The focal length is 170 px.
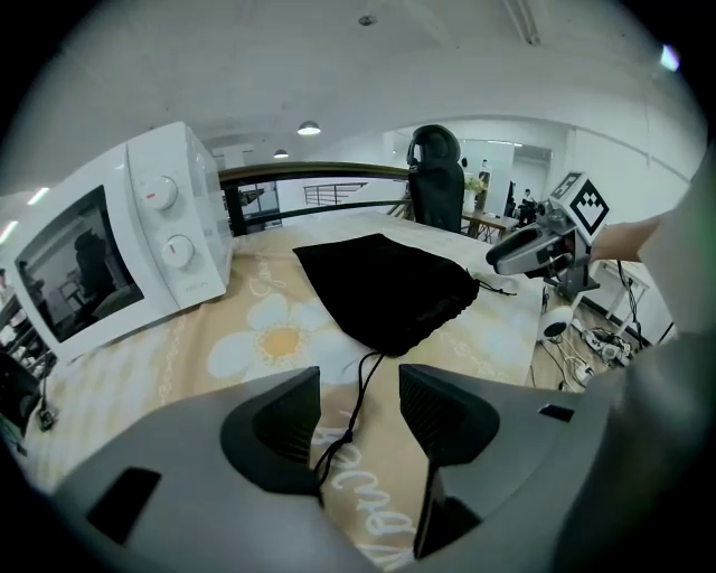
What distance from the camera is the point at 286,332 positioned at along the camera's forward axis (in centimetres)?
17.6

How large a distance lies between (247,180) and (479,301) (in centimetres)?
84.8

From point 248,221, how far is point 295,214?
222mm

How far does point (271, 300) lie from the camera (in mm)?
226

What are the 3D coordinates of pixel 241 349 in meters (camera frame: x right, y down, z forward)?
(-0.127, 0.069, 0.153)

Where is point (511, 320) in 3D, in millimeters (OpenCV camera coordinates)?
(207, 48, 182)

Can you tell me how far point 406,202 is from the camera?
1.157m

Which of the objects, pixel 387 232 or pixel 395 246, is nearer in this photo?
pixel 395 246

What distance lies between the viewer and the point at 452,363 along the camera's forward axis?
0.143 metres

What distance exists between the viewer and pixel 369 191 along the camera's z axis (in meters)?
2.542

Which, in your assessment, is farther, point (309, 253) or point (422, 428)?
point (309, 253)

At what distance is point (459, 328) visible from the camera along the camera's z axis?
180mm

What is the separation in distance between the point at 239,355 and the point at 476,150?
5.084 m

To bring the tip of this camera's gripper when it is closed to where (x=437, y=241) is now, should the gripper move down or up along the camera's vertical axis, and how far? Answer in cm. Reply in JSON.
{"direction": "up", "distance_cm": 18.2}

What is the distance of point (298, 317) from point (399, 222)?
60.1 centimetres

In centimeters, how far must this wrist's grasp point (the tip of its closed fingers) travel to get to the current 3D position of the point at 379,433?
5.4

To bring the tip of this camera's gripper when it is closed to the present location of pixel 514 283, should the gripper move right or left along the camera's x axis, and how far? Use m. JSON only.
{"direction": "right", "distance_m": 0.290}

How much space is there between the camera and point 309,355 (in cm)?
15.4

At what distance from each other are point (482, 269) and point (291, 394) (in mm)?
390

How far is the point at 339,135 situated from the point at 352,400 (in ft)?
18.423

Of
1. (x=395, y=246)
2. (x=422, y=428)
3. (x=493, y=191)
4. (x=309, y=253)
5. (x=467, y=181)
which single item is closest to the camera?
(x=422, y=428)

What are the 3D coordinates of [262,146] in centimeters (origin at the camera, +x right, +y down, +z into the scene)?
(-312.1, -446.3, 404.2)

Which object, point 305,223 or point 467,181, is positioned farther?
point 467,181

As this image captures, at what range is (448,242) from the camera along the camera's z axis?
0.458m

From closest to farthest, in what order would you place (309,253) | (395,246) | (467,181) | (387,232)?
(309,253), (395,246), (387,232), (467,181)

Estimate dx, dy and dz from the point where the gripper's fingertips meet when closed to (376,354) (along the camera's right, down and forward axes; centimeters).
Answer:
(0.8, 1.3, 4.5)

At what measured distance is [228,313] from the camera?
197mm
